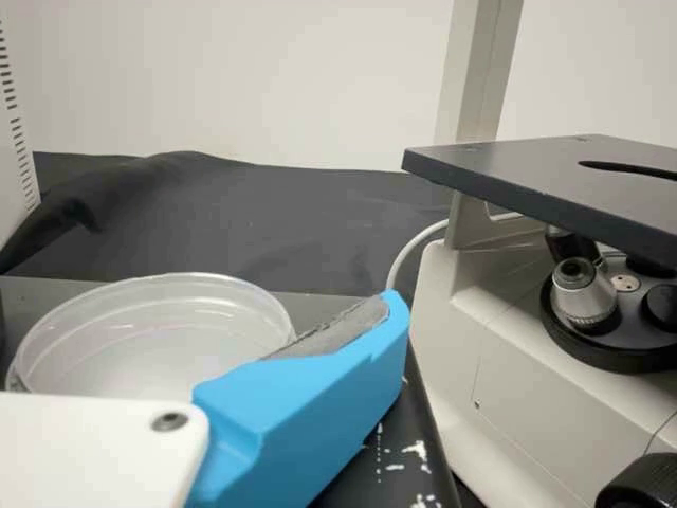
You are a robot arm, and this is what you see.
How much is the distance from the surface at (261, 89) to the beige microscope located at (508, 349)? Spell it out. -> Seven hundred thirty millimetres.
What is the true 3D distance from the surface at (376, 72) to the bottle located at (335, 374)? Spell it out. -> Not in frame.
